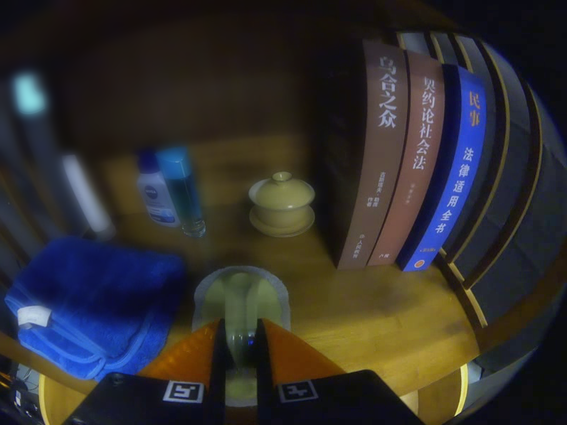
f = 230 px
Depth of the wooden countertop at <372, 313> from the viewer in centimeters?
20.5
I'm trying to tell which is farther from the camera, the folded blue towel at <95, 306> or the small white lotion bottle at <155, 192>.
small white lotion bottle
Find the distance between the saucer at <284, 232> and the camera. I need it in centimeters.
29.2
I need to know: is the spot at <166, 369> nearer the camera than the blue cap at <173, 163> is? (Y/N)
Y
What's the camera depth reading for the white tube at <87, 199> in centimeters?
24.5
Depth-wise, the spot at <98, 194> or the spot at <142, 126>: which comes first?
spot at <142, 126>
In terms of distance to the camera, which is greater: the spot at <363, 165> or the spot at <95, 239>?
spot at <95, 239>
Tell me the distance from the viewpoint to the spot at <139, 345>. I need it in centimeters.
14.0
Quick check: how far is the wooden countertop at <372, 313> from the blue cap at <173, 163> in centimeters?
27.7
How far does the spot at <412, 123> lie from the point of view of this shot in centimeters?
15.3
